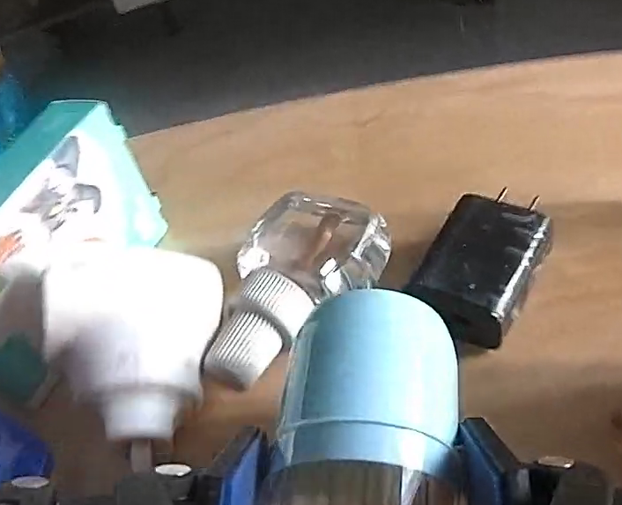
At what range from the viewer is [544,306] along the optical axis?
20.6 cm

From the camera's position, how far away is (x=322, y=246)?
0.698ft

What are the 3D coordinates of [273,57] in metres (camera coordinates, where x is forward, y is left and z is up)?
(1.150, 0.070, 0.350)

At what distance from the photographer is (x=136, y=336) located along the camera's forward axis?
0.185 m

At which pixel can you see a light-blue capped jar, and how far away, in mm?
[367, 420], 120 mm

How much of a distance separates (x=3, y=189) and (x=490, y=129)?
19.8 cm

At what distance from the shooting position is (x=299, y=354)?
144 millimetres

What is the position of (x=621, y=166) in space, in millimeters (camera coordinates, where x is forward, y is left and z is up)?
(241, -123, 36)

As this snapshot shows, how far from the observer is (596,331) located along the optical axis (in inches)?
7.61

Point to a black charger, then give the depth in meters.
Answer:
[486,271], 0.196 meters

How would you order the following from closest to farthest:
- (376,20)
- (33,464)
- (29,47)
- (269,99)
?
(33,464), (269,99), (376,20), (29,47)

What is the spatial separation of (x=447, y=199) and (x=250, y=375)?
0.350 ft

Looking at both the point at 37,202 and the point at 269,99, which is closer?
the point at 37,202

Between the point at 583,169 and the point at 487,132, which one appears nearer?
the point at 583,169

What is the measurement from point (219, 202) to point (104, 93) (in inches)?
41.38

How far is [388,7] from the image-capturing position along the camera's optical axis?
1.183m

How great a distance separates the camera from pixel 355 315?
14.2 centimetres

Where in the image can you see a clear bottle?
[305, 254]

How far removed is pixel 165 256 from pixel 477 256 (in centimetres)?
9.7

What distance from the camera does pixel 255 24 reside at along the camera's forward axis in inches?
49.98
